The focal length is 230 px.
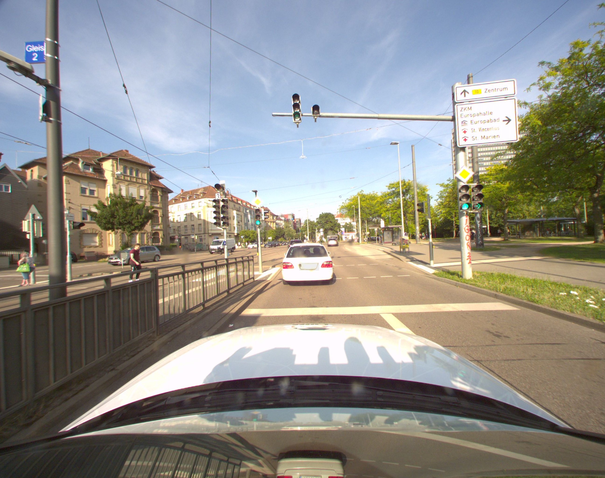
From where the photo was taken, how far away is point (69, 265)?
7.17 feet

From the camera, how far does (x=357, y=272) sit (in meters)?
10.3

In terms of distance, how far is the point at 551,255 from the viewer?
11.4 m

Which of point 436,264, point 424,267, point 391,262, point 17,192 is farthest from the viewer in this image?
point 17,192

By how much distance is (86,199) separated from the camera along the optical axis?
111 feet

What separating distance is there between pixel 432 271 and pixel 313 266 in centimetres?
550

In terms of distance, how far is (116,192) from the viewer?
3568cm

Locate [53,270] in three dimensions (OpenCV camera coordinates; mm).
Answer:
(-2348, 304, 2099)

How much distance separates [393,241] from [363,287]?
26.0 meters

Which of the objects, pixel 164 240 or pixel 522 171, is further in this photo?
pixel 164 240

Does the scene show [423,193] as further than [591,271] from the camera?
Yes

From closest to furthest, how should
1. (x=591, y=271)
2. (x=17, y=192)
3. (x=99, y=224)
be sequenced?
(x=591, y=271)
(x=99, y=224)
(x=17, y=192)

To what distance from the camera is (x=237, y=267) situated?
6792mm

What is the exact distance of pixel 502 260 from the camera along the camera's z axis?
36.4 feet

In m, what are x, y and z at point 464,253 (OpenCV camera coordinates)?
(10.70, 1.05, 15.34)

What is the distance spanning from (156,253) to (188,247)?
48.4 metres

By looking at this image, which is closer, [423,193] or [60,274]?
[60,274]

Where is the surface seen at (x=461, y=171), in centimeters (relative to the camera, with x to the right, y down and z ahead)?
(499, -210, 731)

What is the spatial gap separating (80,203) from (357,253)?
4029 cm

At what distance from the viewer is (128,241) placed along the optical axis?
3053 centimetres

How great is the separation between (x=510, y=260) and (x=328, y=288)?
32.2ft

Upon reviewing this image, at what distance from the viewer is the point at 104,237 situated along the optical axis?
117ft

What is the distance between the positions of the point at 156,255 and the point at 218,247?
40.0ft
